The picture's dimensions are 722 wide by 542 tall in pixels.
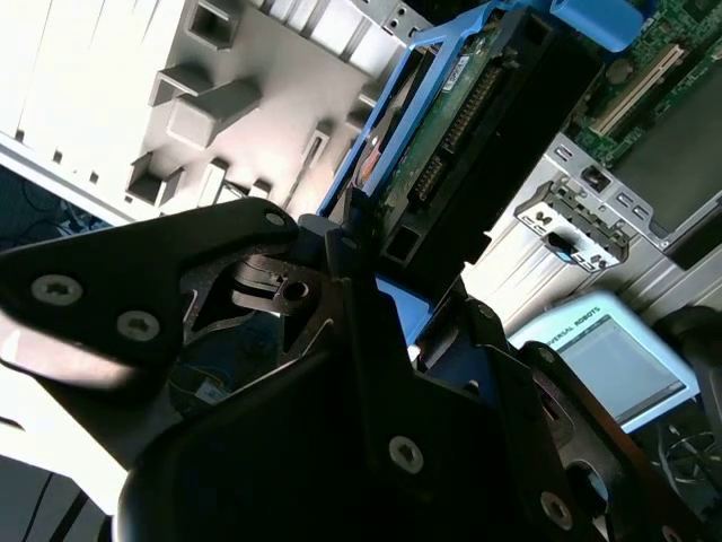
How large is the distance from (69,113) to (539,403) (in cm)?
50.5

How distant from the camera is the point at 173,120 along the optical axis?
0.968 ft

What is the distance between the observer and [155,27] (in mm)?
395

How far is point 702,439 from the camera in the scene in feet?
5.471

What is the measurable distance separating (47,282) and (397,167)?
111 millimetres

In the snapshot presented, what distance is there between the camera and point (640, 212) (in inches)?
11.18

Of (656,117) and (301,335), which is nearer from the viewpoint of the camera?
(301,335)

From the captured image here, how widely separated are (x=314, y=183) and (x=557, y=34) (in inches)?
14.14

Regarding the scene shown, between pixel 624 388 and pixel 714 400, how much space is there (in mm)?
92

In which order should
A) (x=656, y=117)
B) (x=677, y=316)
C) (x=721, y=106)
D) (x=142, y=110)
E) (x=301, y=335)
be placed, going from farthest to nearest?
1. (x=677, y=316)
2. (x=142, y=110)
3. (x=656, y=117)
4. (x=721, y=106)
5. (x=301, y=335)

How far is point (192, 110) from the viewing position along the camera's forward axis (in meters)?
0.291

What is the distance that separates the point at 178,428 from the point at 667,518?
0.305 ft

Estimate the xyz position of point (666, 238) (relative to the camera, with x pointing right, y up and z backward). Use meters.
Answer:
(0.207, 0.020, -0.298)

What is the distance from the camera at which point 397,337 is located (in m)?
0.092

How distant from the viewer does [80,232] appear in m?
1.376

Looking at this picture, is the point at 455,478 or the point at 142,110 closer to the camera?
the point at 455,478

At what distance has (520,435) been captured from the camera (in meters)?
0.084

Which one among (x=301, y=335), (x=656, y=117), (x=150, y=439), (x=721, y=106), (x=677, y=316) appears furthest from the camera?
(x=677, y=316)

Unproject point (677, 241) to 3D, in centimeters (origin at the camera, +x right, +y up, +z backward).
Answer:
(21.3, 1.9, -29.6)

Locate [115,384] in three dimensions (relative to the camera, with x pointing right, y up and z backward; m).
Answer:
(-0.036, -0.017, -0.066)

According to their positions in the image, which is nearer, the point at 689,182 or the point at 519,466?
the point at 519,466

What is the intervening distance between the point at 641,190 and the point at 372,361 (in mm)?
376

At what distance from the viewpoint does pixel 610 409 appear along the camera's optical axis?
1.847ft
